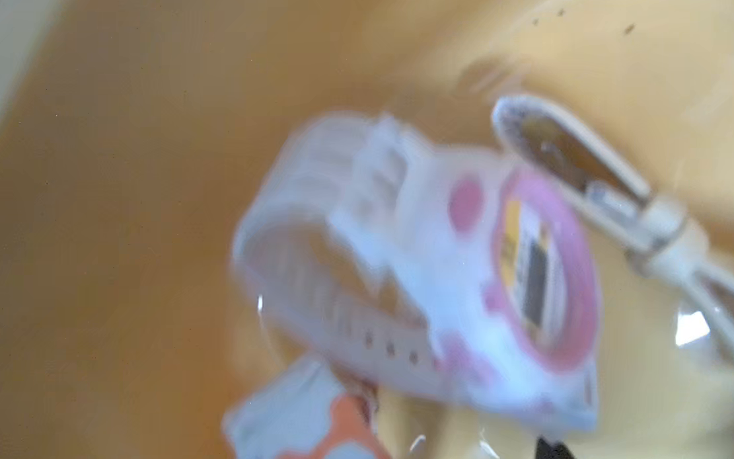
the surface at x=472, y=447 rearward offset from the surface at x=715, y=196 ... 1.7 inches
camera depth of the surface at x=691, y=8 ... 2.3 inches
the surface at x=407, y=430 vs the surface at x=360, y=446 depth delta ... 1.6 inches
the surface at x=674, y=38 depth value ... 2.4 inches
